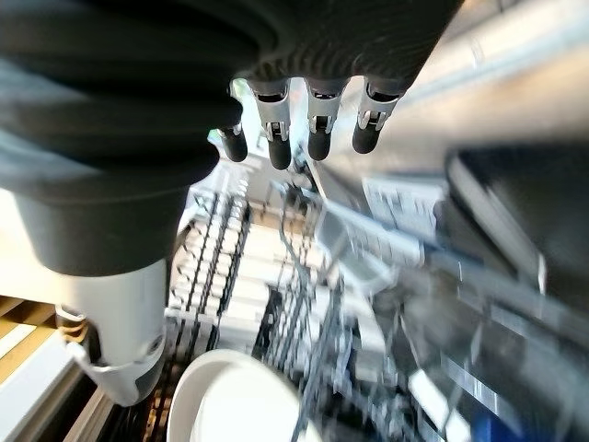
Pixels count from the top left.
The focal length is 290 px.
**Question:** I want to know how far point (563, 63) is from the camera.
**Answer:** 0.087 metres

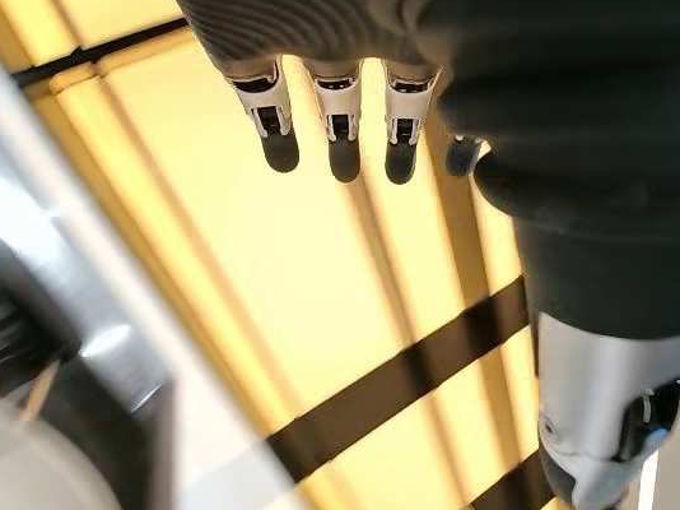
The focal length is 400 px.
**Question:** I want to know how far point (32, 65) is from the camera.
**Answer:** 0.212 metres

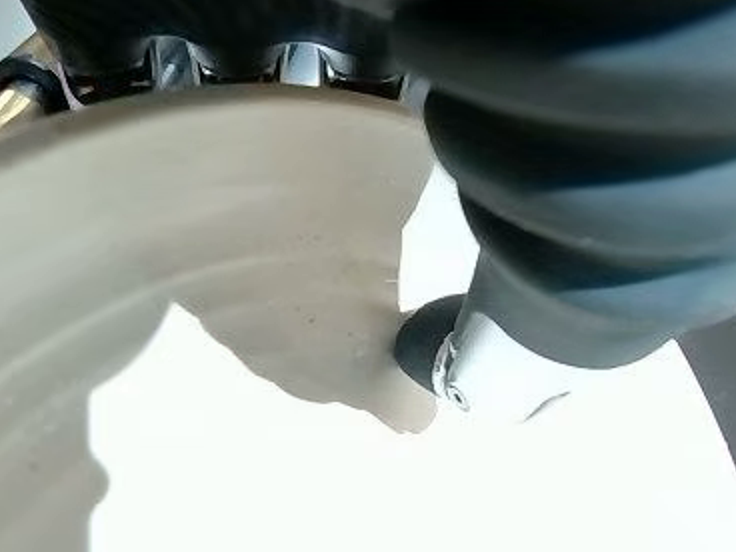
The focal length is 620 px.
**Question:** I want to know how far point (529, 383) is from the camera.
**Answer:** 0.109 metres

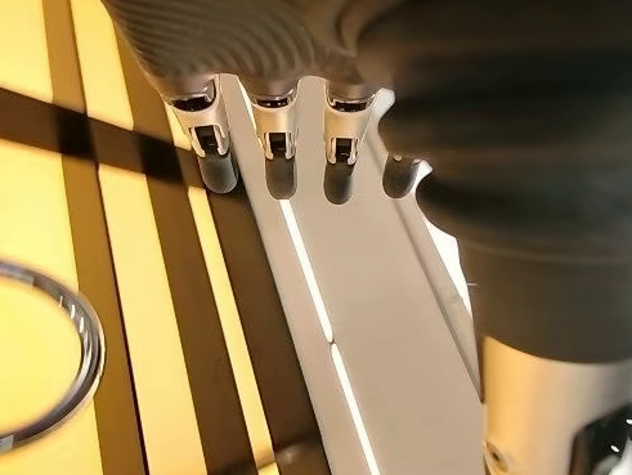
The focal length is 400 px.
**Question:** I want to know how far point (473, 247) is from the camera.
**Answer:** 0.070 metres

